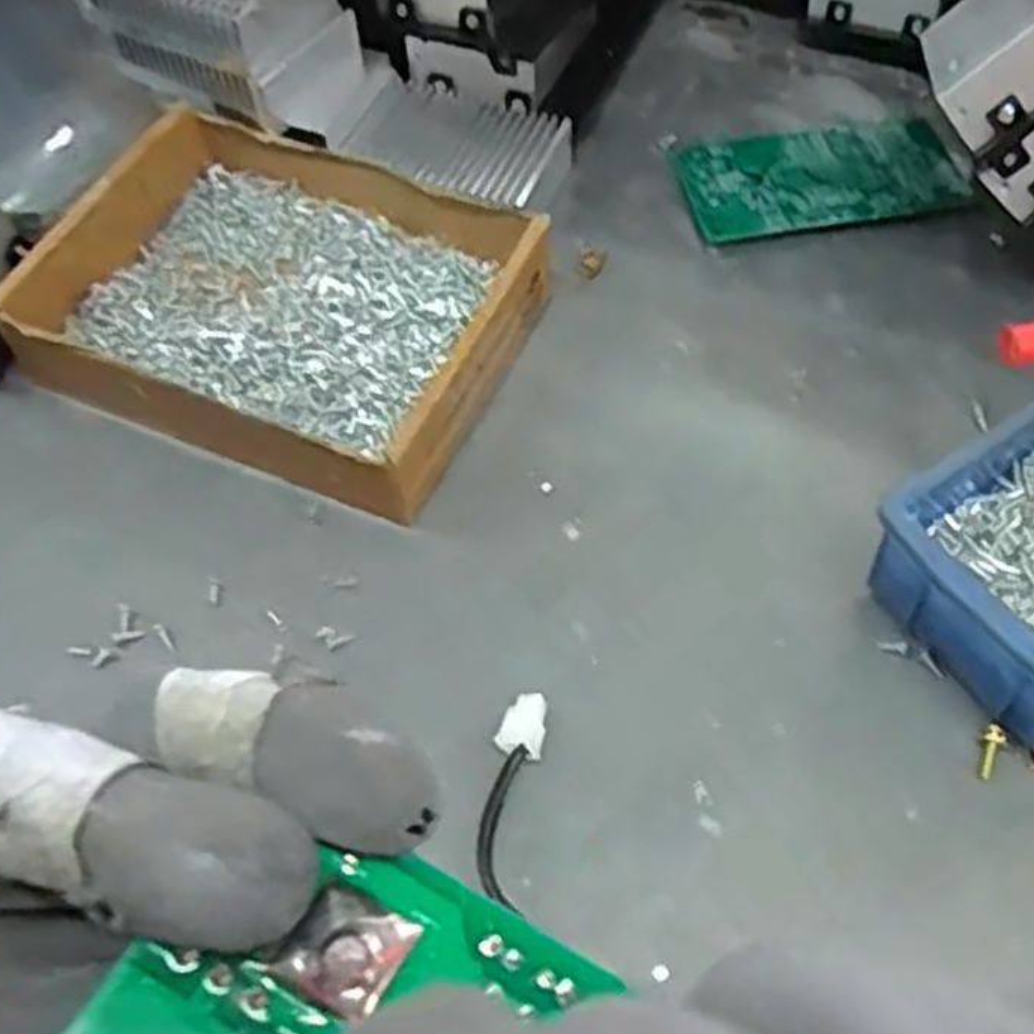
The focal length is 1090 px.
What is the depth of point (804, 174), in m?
0.491
